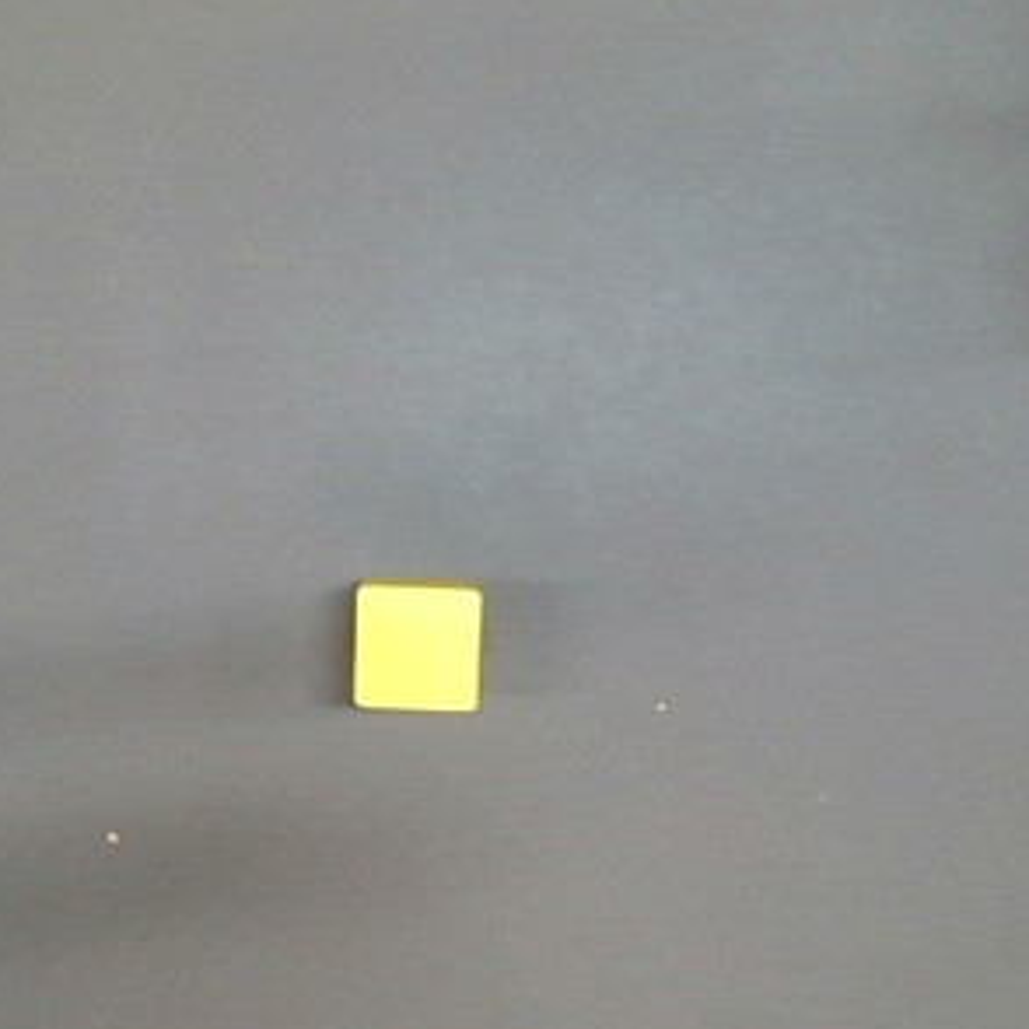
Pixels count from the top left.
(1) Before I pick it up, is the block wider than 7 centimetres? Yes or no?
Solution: No.
